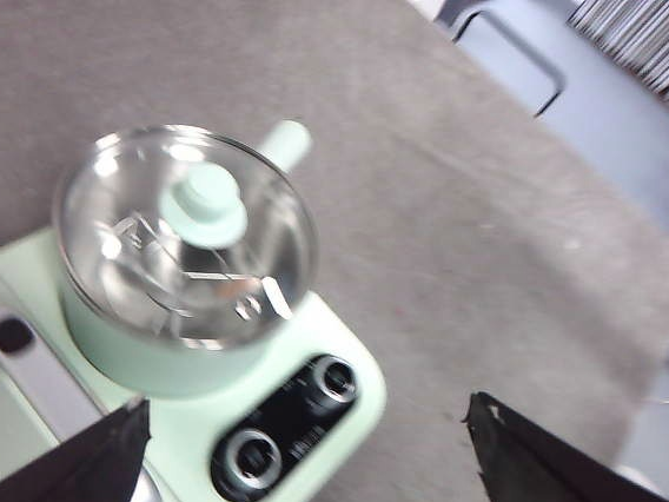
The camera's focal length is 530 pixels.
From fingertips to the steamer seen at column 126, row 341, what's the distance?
Approximately 0.199m.
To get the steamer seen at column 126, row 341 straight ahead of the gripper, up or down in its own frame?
Down.
